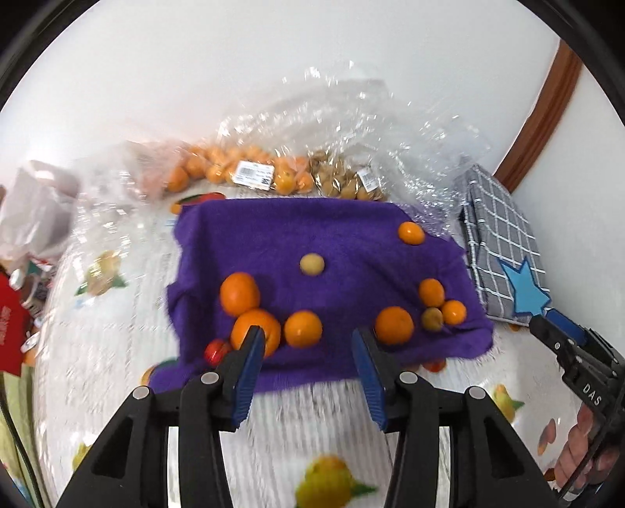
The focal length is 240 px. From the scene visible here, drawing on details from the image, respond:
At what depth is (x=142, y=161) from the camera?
0.812 feet

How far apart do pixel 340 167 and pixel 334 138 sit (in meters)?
0.050

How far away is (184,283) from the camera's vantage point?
7.77 inches

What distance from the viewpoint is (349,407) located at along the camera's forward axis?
197 mm

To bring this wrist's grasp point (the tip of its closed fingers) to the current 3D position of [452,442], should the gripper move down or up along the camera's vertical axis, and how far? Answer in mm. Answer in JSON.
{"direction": "down", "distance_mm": 24}

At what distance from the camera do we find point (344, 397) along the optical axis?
0.663ft

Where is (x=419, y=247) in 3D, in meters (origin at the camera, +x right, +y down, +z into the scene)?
(0.161, -0.035, 0.322)

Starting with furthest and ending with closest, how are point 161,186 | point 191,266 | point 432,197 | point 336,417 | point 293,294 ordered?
1. point 432,197
2. point 161,186
3. point 293,294
4. point 191,266
5. point 336,417

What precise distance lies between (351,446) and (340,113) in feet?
1.417

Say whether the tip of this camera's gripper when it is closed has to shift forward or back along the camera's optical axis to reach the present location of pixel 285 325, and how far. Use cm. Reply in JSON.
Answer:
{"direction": "forward", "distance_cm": 8.0}

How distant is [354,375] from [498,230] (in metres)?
0.390

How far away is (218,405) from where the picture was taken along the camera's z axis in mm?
67

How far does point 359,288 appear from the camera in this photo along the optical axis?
26.8 cm

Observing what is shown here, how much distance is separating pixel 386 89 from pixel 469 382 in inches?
18.21

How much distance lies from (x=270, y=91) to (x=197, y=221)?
0.239 meters

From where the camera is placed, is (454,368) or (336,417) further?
(454,368)

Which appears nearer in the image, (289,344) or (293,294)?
(289,344)

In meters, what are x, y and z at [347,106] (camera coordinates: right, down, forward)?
(0.062, -0.260, 0.312)

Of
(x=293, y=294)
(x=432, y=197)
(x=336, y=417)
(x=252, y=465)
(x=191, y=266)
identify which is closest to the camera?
(x=252, y=465)

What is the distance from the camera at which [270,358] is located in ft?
0.688

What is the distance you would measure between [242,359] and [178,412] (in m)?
0.034

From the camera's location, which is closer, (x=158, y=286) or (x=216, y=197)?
(x=158, y=286)

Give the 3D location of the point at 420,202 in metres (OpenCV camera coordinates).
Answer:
(0.167, -0.103, 0.319)

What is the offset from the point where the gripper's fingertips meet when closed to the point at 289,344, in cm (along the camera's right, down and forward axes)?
(-1.7, 3.1, 7.8)

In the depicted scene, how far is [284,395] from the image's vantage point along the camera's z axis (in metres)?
0.197

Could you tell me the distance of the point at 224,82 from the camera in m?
0.275

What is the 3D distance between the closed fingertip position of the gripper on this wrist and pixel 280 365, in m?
0.095
